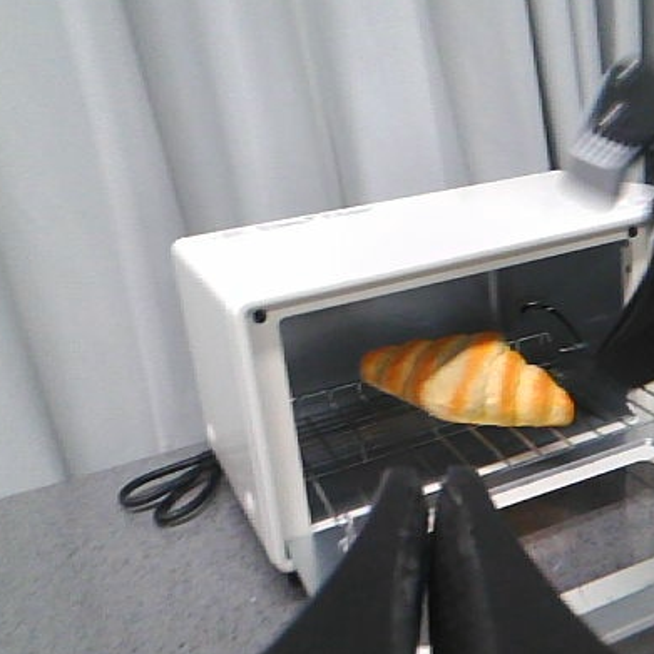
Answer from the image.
The distance from the fingertips to the bread at (x=465, y=377) is 428 mm.
